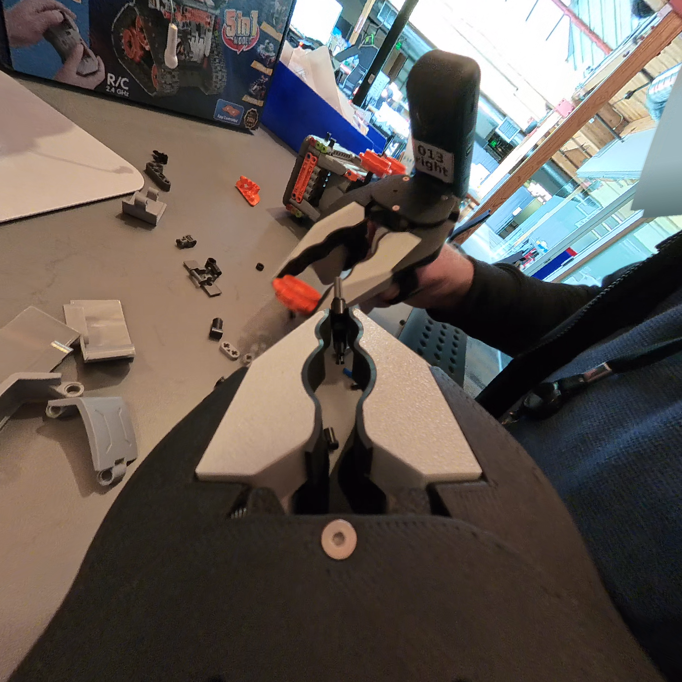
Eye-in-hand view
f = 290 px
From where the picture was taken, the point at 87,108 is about 0.29 m away.
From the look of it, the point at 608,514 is 0.16 m from the camera.
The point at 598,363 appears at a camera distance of 0.23 m.
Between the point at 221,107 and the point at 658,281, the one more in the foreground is the point at 658,281.
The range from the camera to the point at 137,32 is 0.30 m.
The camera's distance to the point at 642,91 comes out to 4.12 m.
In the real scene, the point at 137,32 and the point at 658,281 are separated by 0.55 m, point to point.
